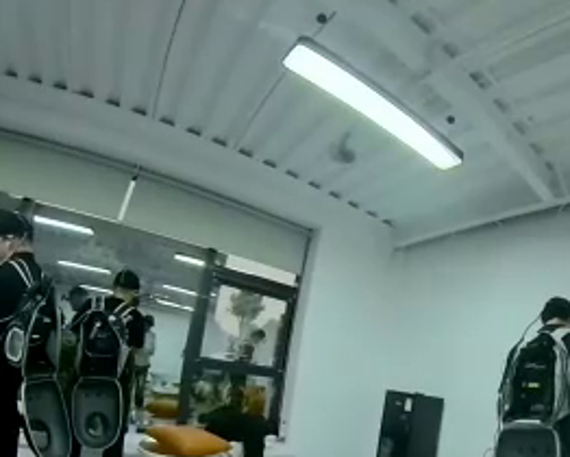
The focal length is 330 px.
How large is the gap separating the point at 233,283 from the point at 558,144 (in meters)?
2.838

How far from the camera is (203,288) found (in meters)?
3.046

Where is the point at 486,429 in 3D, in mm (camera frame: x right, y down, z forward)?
(1457, 1458, 1803)

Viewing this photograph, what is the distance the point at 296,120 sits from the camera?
2577 millimetres

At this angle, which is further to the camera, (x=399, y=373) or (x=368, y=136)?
(x=399, y=373)

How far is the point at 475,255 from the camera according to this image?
2619 millimetres

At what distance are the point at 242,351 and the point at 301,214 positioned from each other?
4.574ft

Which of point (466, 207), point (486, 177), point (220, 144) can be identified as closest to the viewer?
point (486, 177)

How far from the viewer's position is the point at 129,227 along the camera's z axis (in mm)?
2952

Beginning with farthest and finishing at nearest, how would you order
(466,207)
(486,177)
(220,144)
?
(220,144) → (466,207) → (486,177)

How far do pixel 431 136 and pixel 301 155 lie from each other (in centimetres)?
137.1

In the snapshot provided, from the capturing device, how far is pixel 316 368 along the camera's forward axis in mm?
2914

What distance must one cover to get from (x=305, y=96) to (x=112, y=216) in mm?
1786

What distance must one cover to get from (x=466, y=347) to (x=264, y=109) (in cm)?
243.3

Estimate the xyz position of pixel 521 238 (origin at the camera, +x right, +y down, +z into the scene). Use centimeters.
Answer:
(185.2, -4.5, 225.4)

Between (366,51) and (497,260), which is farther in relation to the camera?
(497,260)

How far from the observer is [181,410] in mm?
2646

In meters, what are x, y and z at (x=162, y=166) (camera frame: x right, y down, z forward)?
(-1.011, -0.532, 2.961)

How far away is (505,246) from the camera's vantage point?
92.71 inches

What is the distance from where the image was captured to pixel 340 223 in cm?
342.8

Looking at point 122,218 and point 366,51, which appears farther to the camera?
point 122,218

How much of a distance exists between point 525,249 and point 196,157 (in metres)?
2.802

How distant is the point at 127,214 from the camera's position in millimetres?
2957
